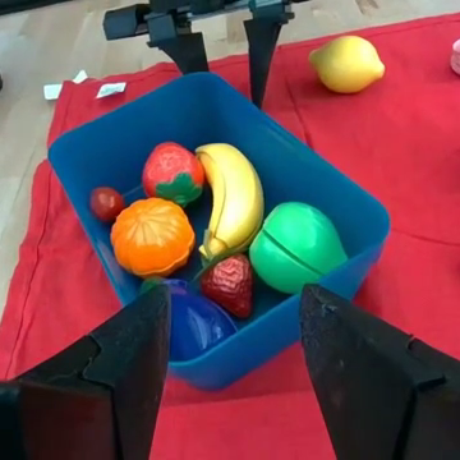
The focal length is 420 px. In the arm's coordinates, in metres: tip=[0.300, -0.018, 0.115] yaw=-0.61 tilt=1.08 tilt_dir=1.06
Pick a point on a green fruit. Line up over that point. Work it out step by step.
Green fruit: at (297, 251)
Spot straight below the gripper: (266, 437)
Error right in the picture ≈ 0.026 m
Error up in the picture ≈ 0.074 m
Picture right, in the arm's axes = (cos(yaw), sin(yaw)) = (cos(-0.61), sin(-0.61)) = (0.820, -0.573)
Picture up, in the arm's axes = (-sin(yaw), cos(yaw)) = (0.573, 0.820)
Move = error right × picture right + error up × picture up = 0.026 × (0.820, -0.573) + 0.074 × (0.573, 0.820) = (0.064, 0.046) m
Target = tip + move = (0.300, -0.018) + (0.064, 0.046) = (0.364, 0.028) m
Distance to move = √(0.064² + 0.046²) = 0.079 m
Lined up before the move (within 0.02 m)? 0.079 ≥ 0.02, so no
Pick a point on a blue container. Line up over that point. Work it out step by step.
Blue container: at (194, 113)
Spot straight below the gripper: (266, 437)
Error right in the picture ≈ -0.029 m
Error up in the picture ≈ 0.212 m
Picture right, in the arm's axes = (cos(yaw), sin(yaw)) = (cos(-0.61), sin(-0.61)) = (0.820, -0.573)
Picture up, in the arm's axes = (-sin(yaw), cos(yaw)) = (0.573, 0.820)
Move = error right × picture right + error up × picture up = -0.029 × (0.820, -0.573) + 0.212 × (0.573, 0.820) = (0.098, 0.190) m
Target = tip + move = (0.300, -0.018) + (0.098, 0.190) = (0.398, 0.172) m
Distance to move = √(0.098² + 0.190²) = 0.214 m
Lined up before the move (within 0.02 m)? 0.214 ≥ 0.02, so no
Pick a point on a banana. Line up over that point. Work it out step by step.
Banana: at (238, 210)
Spot straight below the gripper: (266, 437)
Error right in the picture ≈ -0.003 m
Error up in the picture ≈ 0.121 m
Picture right, in the arm's axes = (cos(yaw), sin(yaw)) = (cos(-0.61), sin(-0.61)) = (0.820, -0.573)
Picture up, in the arm's axes = (-sin(yaw), cos(yaw)) = (0.573, 0.820)
Move = error right × picture right + error up × picture up = -0.003 × (0.820, -0.573) + 0.121 × (0.573, 0.820) = (0.067, 0.101) m
Target = tip + move = (0.300, -0.018) + (0.067, 0.101) = (0.367, 0.083) m
Distance to move = √(0.067² + 0.101²) = 0.121 m
Lined up before the move (within 0.02 m)? 0.121 ≥ 0.02, so no
